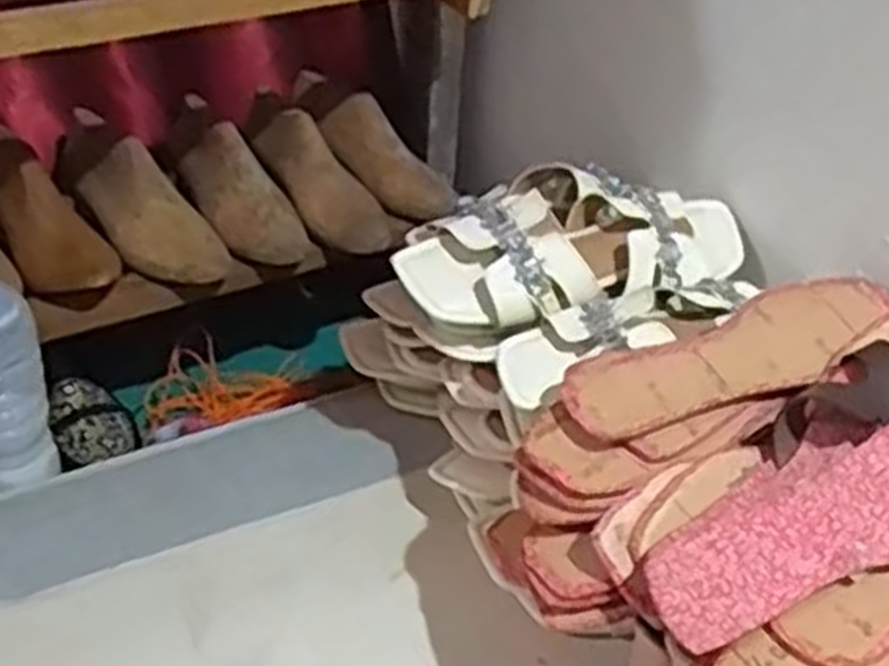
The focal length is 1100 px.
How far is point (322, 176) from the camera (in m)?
1.000
